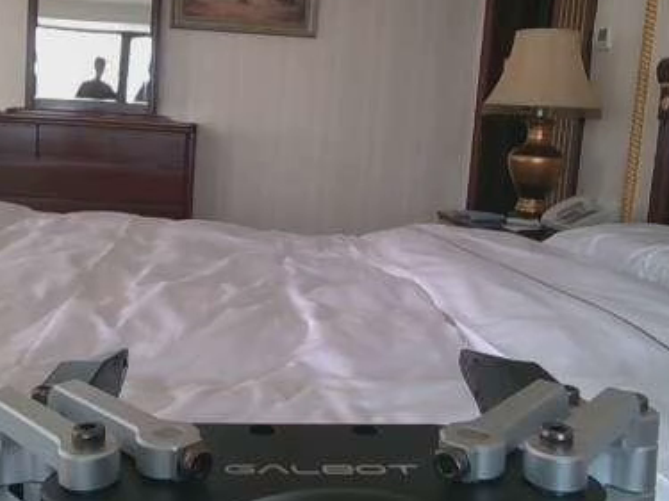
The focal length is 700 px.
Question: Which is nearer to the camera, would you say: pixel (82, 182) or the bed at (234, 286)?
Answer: The bed at (234, 286) is closest.

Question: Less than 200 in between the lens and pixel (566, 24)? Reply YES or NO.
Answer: YES

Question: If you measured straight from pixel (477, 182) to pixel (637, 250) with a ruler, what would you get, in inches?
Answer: Estimated: 85.5 in.

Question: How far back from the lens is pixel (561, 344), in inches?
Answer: It's 35.3 in away.

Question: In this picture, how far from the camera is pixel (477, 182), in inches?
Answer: It's 154.4 in away.

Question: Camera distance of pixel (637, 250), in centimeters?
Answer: It's roughly 178.4 cm from the lens.

